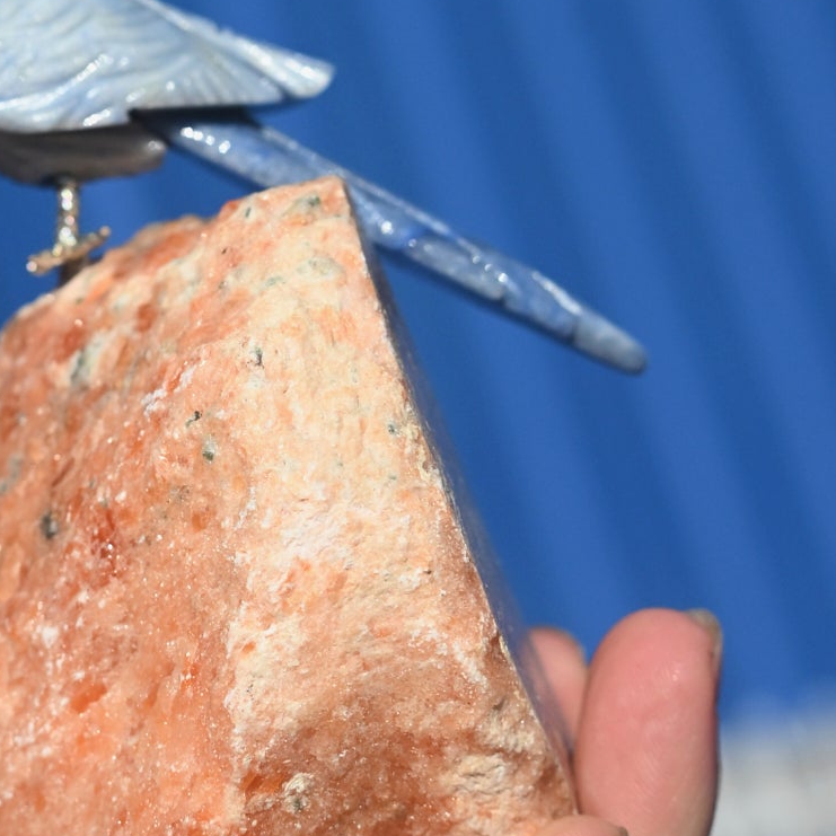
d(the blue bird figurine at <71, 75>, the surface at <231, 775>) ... 78 millimetres.
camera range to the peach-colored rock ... 219 millimetres.
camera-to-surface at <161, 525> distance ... 226 millimetres.
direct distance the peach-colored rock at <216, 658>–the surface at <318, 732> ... 12 millimetres.
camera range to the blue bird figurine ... 252 millimetres.
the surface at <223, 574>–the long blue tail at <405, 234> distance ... 49 millimetres.
